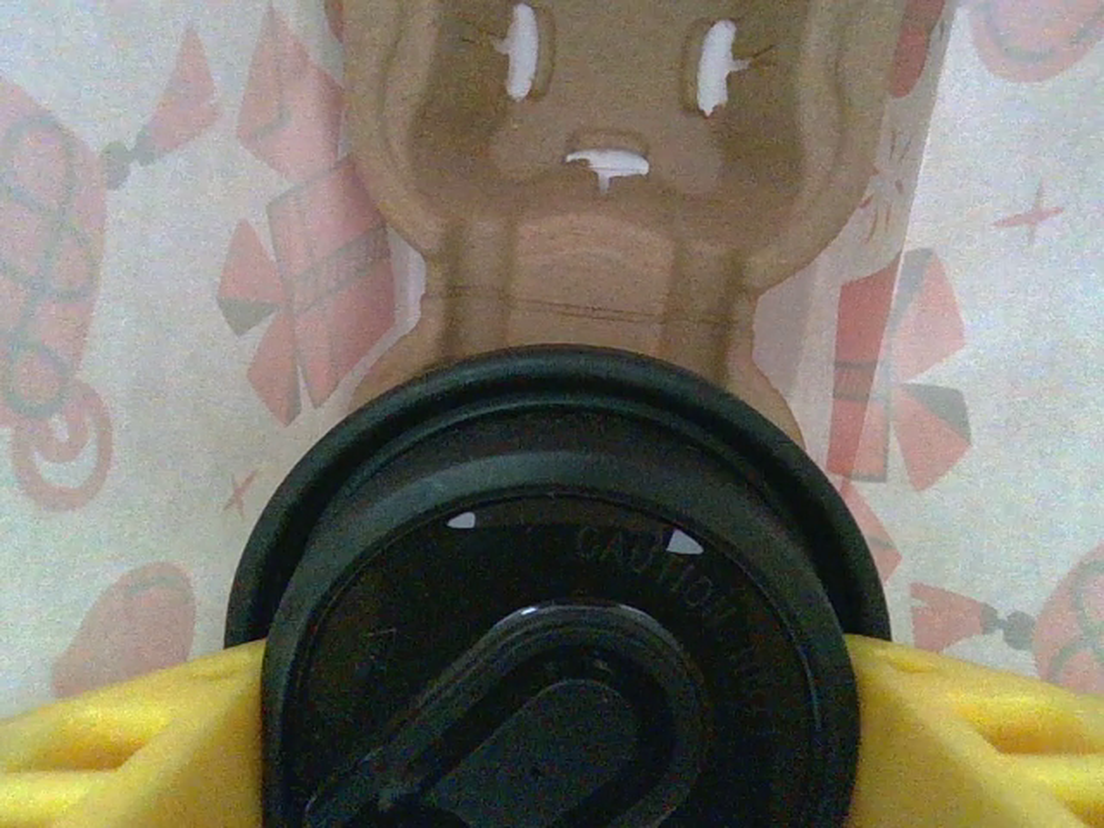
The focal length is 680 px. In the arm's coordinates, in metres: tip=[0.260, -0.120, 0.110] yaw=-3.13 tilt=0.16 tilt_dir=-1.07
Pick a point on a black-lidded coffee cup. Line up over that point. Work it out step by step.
Black-lidded coffee cup: at (552, 570)
Where the gripper would land: (564, 665)
Error right in the picture ~ 0.000 m
Error up in the picture ~ 0.022 m
Picture right, in the arm's axes = (cos(yaw), sin(yaw)) = (cos(-3.13), sin(-3.13)) = (-1.000, -0.012)
Picture up, in the arm's axes = (-sin(yaw), cos(yaw)) = (0.012, -1.000)
Move = error right * picture right + error up * picture up = 0.000 * (-1.000, -0.012) + 0.022 * (0.012, -1.000) = (0.000, -0.022) m
Target = tip + move = (0.260, -0.120) + (0.000, -0.022) = (0.260, -0.142) m
Distance to move = sqrt(0.000**2 + (-0.022)**2) = 0.022 m
Lined up already (within 0.02 m)? 0.022 >= 0.02, so no
